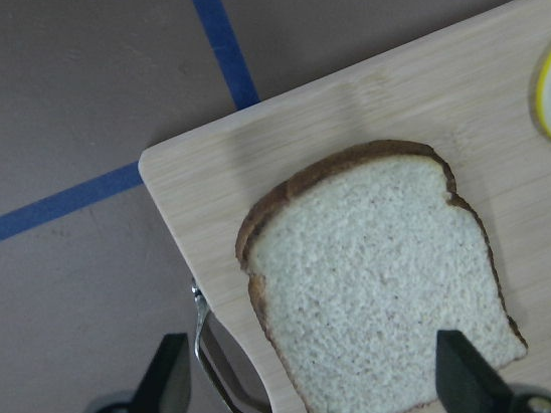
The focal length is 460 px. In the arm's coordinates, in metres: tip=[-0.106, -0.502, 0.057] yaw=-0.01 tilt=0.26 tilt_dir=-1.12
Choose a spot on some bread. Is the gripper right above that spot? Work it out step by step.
Bread: pixel (364, 253)
Where the gripper would land: (294, 291)
Offset right in the picture ≈ 0.029 m
Offset up in the picture ≈ 0.016 m
Picture right, in the arm's axes = (cos(yaw), sin(yaw)) = (cos(-0.01), sin(-0.01)) = (1.000, -0.010)
Picture up, in the arm's axes = (-sin(yaw), cos(yaw)) = (0.010, 1.000)
Move = offset right · picture right + offset up · picture up = 0.029 · (1.000, -0.010) + 0.016 · (0.010, 1.000) = (0.029, 0.016) m
New position = tip + move = (-0.106, -0.502) + (0.029, 0.016) = (-0.077, -0.486) m
Distance to move = √(0.029² + 0.016²) = 0.033 m
Lined up (within 0.02 m)? 0.033 ≥ 0.02, so no
